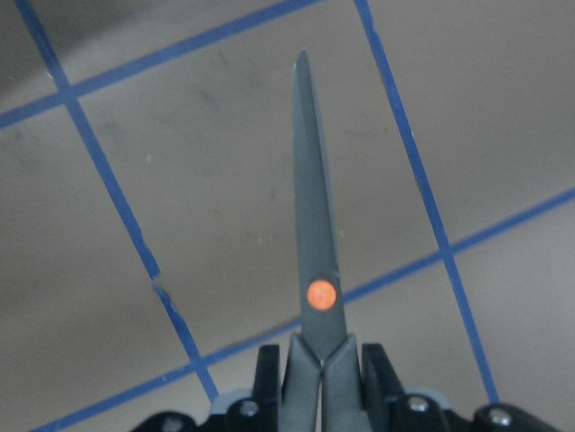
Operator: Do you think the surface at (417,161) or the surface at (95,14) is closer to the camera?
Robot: The surface at (95,14)
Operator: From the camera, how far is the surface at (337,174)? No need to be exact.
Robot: 353 mm
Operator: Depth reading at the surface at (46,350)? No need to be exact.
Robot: 345 mm
